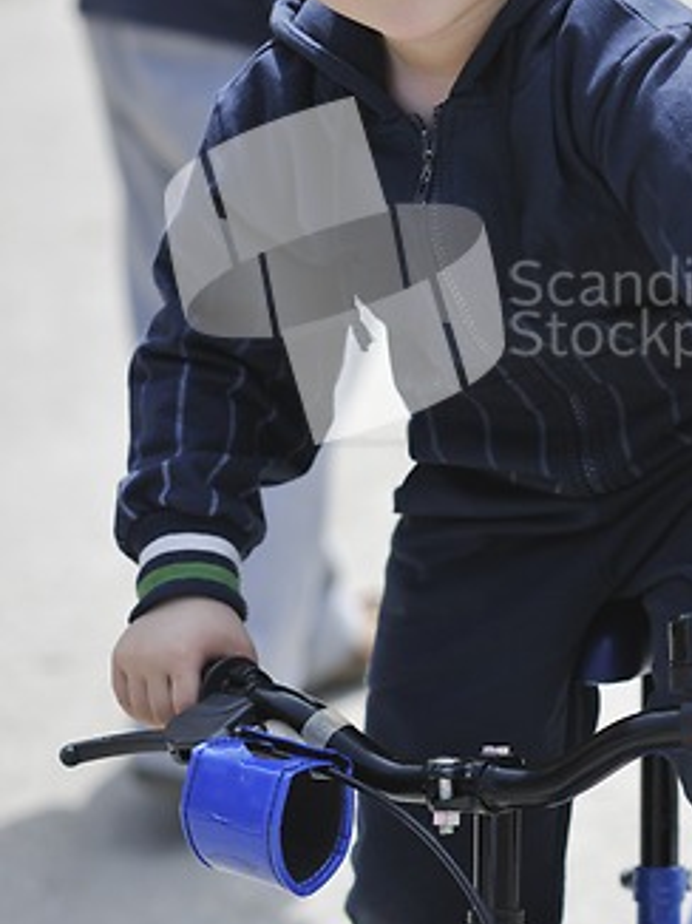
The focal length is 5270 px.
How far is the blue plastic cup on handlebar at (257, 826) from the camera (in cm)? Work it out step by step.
Opposite edges: (181, 816), (355, 816)
Physical size ≈ 14.9 cm
Size in pixels = 355 - 181 = 174 px
Depth = focal length · physical size / size in pixels = 5270 · 14.9 / 174 = 451.3 cm
